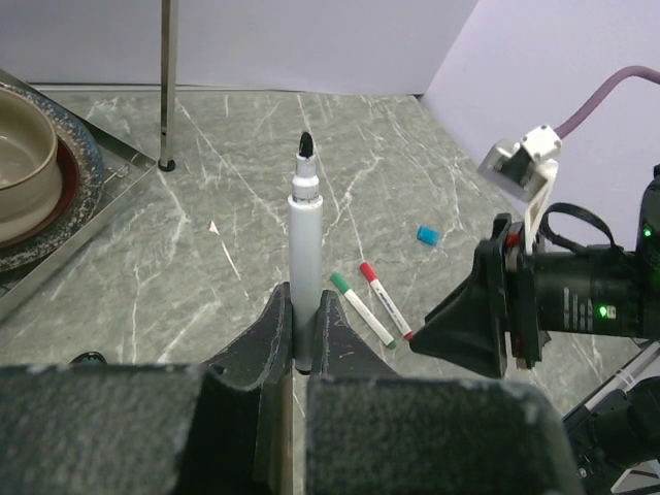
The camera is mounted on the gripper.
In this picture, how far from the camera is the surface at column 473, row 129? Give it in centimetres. 91.4 centimetres
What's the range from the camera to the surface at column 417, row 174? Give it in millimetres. 767 millimetres
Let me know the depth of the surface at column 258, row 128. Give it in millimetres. 689 millimetres
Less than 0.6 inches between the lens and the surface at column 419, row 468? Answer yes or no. no
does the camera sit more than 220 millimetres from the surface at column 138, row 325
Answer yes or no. yes
